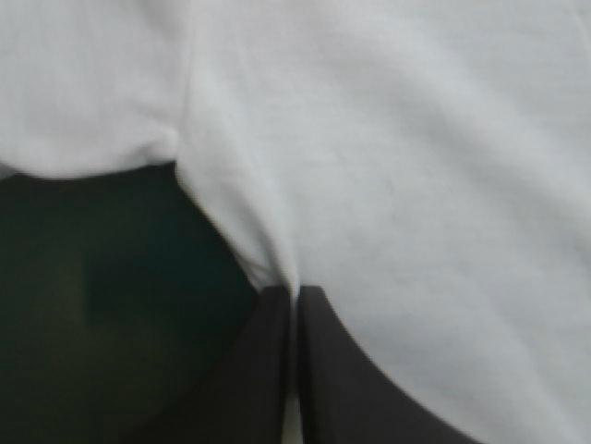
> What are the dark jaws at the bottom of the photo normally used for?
They are used for gripping and picking up objects.
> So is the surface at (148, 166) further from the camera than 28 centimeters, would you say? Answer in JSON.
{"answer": false}
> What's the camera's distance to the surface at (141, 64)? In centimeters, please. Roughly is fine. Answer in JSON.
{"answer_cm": 12}
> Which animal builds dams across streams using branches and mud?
The beaver
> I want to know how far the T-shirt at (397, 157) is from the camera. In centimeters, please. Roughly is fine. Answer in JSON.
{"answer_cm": 12}
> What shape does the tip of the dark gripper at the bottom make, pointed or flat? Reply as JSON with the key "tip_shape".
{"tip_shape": "flat"}
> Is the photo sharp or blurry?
Rather soft and blurry
